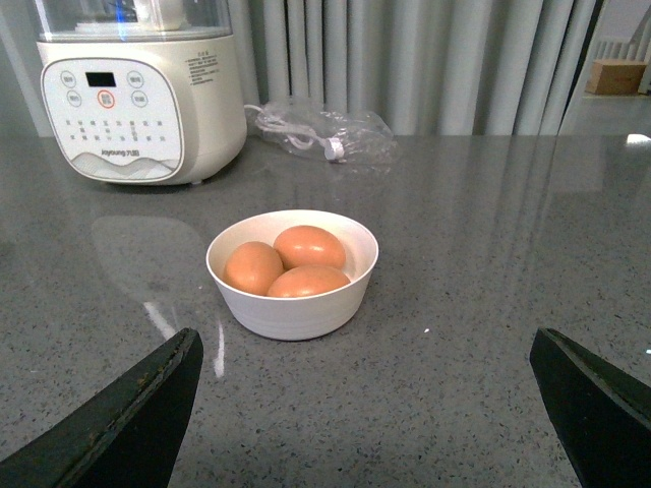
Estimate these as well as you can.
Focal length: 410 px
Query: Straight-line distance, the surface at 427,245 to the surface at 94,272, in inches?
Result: 11.6in
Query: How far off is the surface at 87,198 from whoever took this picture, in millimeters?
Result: 481mm
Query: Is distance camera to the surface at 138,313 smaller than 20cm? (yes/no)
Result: no
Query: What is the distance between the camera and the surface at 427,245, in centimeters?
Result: 37.5cm
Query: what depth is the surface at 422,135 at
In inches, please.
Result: 27.5in
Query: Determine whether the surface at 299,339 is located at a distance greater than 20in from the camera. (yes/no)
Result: no
